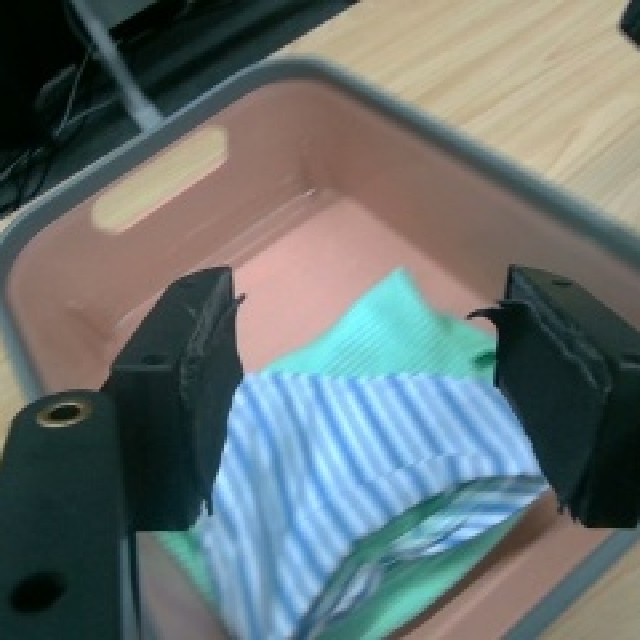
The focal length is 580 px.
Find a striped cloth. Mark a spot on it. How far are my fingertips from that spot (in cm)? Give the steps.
Where the fingertips would meet: pixel (379, 330), depth ≈ 11.2 cm
Striped cloth: pixel (350, 446), depth ≈ 23.7 cm
Ahead = object depth − fingertip depth = 23.7 − 11.2 = 12.5 cm
Right of the fingertips ≈ -0.1 cm
Down from the fingertips ≈ 5.0 cm
Straight-line distance = √(ahead² + right² + down²) = √(12.5² + (-0.1)² + 5.0²) = 13.5 cm
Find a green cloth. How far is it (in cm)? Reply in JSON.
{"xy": [393, 337], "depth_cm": 25.7}
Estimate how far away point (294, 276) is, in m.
0.327
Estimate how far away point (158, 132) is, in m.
0.291
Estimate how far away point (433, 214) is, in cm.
28.3
